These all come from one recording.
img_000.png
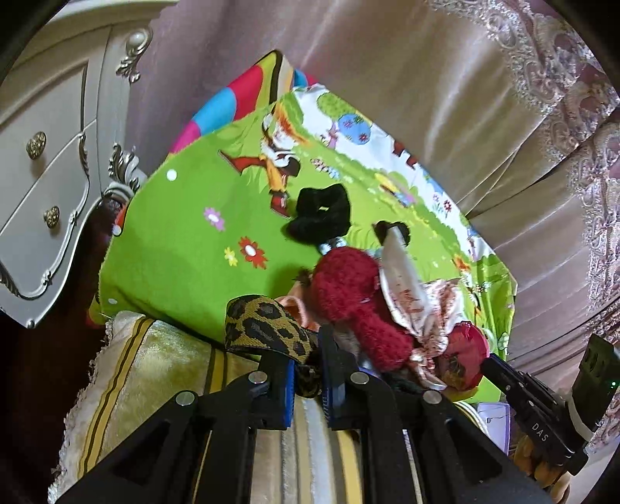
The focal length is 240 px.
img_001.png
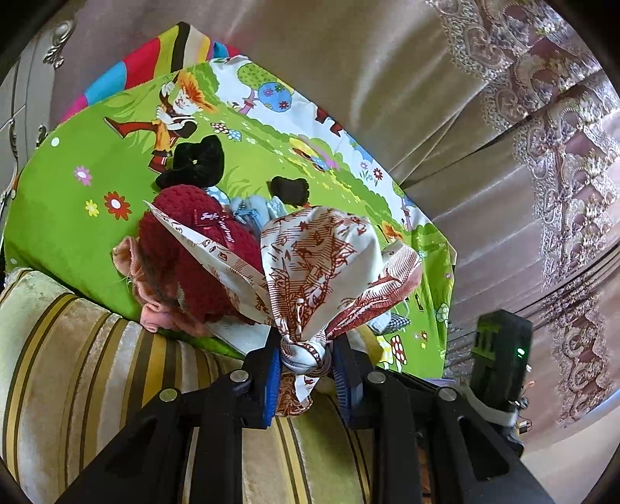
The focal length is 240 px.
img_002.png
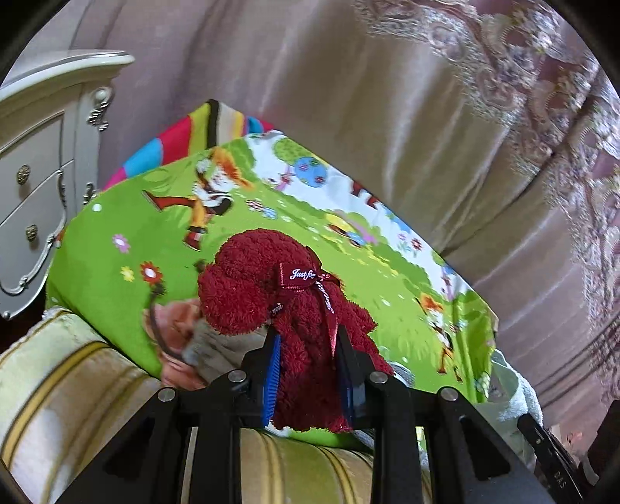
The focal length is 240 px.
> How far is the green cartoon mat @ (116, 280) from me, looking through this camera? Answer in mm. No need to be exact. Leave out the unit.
187
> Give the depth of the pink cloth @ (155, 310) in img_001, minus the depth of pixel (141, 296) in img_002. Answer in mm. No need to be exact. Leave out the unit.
-59
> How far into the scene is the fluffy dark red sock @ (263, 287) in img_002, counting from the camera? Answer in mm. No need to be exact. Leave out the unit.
109
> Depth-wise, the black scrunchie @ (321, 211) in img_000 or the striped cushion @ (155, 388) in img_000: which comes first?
striped cushion
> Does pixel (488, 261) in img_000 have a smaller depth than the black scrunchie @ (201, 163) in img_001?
No
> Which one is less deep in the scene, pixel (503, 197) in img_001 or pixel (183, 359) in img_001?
pixel (183, 359) in img_001
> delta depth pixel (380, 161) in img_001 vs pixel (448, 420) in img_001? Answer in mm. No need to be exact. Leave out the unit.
638
